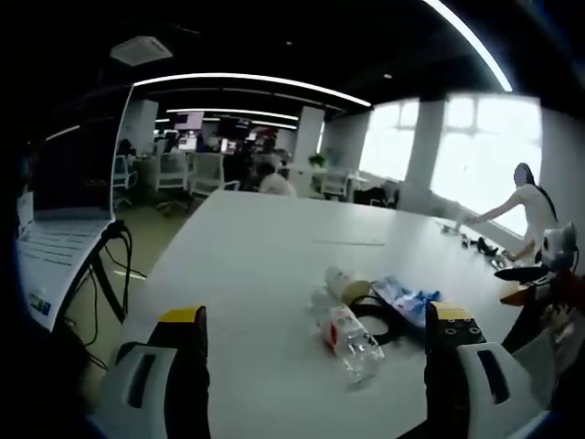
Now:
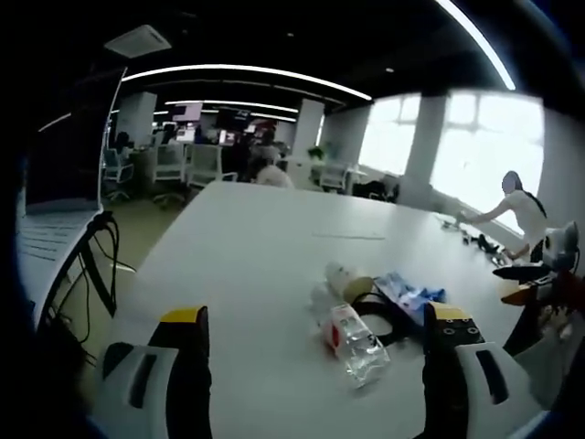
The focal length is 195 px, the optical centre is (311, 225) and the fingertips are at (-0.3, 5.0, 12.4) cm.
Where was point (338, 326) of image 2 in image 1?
[336, 325]
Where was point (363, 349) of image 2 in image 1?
[358, 346]
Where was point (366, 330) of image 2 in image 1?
[361, 328]
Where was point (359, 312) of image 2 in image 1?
[356, 313]
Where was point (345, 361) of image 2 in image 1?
[343, 358]
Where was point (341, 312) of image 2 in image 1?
[339, 312]
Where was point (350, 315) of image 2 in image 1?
[347, 315]
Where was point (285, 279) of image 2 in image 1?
[287, 283]
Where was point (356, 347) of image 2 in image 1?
[353, 344]
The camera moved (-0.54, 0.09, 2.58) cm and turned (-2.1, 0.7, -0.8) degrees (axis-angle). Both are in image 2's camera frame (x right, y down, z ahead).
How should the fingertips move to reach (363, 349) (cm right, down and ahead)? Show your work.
Match in image 1: (358, 346)
Lens distortion: too large to triangulate
Depth by eye ≈ 21.1 cm
Right of the camera ≈ 6.8 cm
Down from the camera ≈ 16.4 cm
From the fingertips = (right, down, depth) - fingertips = (6.8, 16.4, 21.1) - (-0.3, 5.0, 12.4) = (7.1, 11.4, 8.7) cm
Would closing now pinch that exact spot? no
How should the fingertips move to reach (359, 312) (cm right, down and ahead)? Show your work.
Match in image 1: (356, 313)
Lens distortion: small
Corrected for the turn = (356, 313) rotated by (2.1, -0.7, 0.8) degrees = (352, 305)
Disparity in x = 352 - 359 = -7 px, too small to triangulate
Depth by eye ≈ 32.0 cm
Right of the camera ≈ 8.7 cm
Down from the camera ≈ 15.8 cm
From the fingertips = (right, down, depth) - fingertips = (8.7, 15.8, 32.0) - (-0.3, 5.0, 12.4) = (9.0, 10.8, 19.6) cm
Would closing now pinch that exact spot? no
